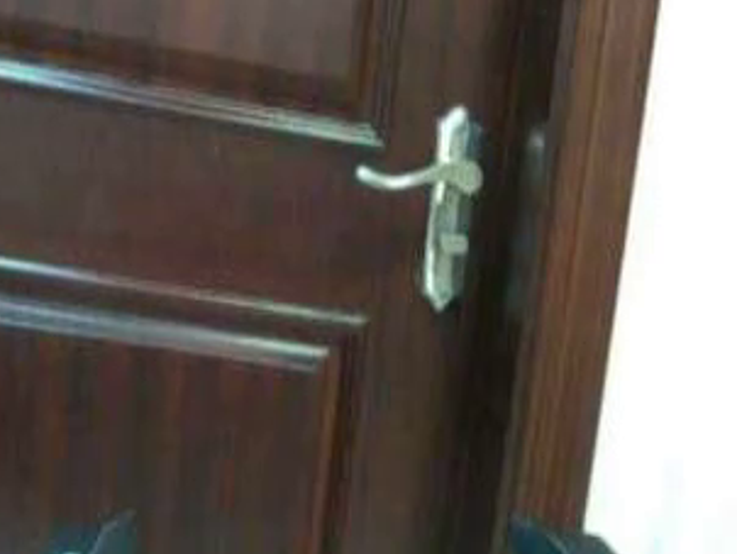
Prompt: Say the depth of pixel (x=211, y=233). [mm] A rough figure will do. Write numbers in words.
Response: Seven hundred twenty millimetres

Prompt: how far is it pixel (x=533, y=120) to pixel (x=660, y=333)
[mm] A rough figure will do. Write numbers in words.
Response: One hundred seventy-one millimetres

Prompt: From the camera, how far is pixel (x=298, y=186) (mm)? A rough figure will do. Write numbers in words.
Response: Seven hundred thirty millimetres

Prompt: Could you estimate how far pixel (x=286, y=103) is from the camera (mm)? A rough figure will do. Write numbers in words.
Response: Seven hundred twenty-two millimetres

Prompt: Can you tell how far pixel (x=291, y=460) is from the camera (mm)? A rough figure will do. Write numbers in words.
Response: Seven hundred fifty-six millimetres

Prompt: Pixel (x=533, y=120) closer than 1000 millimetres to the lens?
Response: Yep

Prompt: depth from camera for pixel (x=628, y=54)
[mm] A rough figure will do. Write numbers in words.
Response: Six hundred sixty-one millimetres

